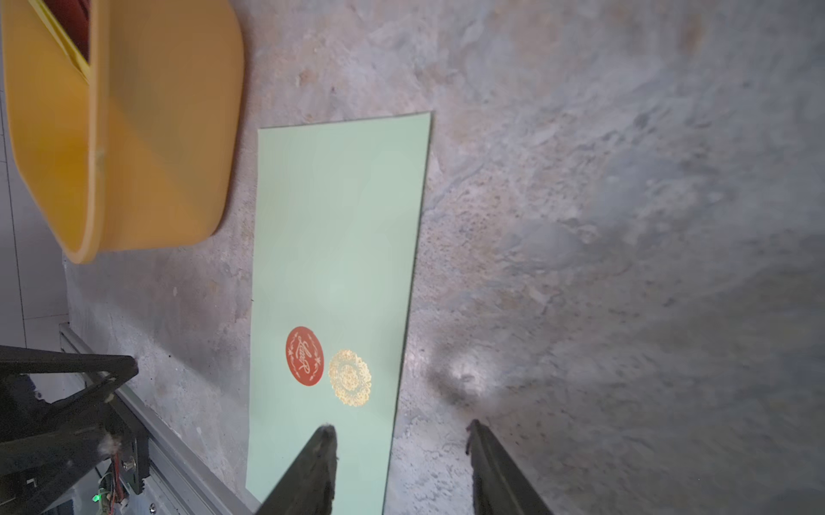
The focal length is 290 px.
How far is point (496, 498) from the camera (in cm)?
6.8
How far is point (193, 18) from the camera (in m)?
0.135
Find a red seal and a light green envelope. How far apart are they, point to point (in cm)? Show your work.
Red seal: at (305, 352), depth ≈ 16.0 cm
Light green envelope: at (339, 174), depth ≈ 13.7 cm
Difference across the image ≈ 8.8 cm
Depth difference = 16.0 - 13.7 = 2.3 cm
Total distance = √(difference across the image² + depth difference²) = √(8.8² + 2.3²) = 9.1 cm
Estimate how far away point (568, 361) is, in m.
0.092
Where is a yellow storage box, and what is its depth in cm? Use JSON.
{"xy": [124, 142], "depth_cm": 13.2}
